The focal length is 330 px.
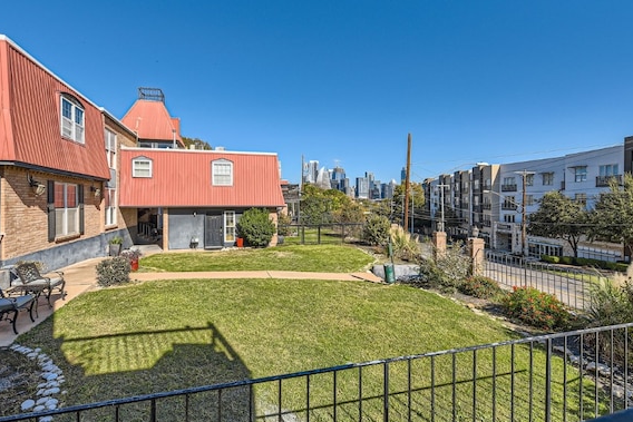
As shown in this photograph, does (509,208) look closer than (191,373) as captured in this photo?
No

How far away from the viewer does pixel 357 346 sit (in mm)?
6096

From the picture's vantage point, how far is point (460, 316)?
26.5 feet

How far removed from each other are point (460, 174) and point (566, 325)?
54.6 meters

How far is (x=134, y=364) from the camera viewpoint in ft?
16.6

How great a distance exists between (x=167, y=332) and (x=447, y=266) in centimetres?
834

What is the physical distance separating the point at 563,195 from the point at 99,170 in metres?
40.3

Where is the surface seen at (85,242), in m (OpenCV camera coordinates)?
(-9.66, 1.30, 13.49)

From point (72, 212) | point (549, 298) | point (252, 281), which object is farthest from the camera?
point (72, 212)

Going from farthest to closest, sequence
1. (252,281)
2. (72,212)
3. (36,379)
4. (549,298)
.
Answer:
(72,212), (252,281), (549,298), (36,379)

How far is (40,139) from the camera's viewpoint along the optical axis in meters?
10.2

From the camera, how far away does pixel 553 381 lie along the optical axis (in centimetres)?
549

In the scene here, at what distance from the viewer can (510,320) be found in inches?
321

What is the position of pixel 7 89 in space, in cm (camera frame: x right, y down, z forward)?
(-868, -341, 891)

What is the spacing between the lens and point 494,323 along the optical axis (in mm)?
7810

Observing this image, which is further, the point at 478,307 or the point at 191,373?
the point at 478,307

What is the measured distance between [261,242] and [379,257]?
6541mm

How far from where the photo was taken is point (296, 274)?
11.9m

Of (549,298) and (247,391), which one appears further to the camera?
(549,298)

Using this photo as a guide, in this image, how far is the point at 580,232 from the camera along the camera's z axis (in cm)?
2859

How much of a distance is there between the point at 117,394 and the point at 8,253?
788 centimetres

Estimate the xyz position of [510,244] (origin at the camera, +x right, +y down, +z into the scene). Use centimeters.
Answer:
(2621, 449, 4490)

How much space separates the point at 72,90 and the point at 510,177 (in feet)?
161
